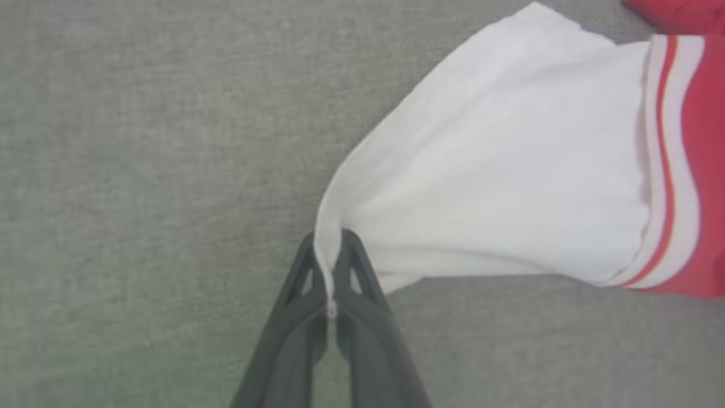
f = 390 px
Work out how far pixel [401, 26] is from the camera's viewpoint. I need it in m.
It's about 0.151 m away.
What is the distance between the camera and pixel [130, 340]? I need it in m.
Pixel [130, 340] sits about 0.115 m away.
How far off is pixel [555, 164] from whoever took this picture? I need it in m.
The camera is 0.129 m from pixel [555, 164].
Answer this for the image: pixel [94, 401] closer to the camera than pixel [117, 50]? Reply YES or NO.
YES
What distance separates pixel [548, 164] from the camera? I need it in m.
It's 0.128 m away.
